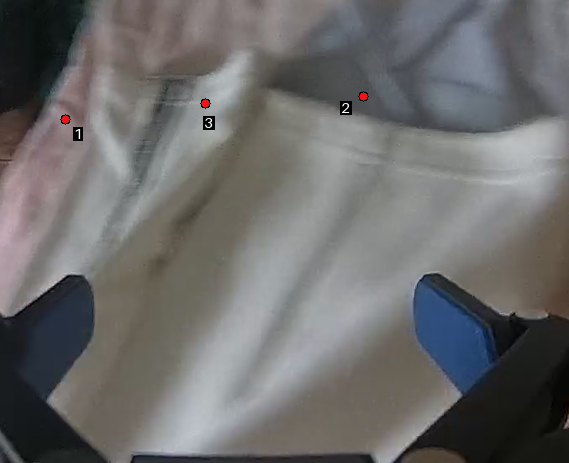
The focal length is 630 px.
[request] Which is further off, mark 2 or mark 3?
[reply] Mark 3.
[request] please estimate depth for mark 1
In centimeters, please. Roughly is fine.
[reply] 53cm.
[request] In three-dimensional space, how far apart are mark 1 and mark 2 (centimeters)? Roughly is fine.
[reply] 31cm.
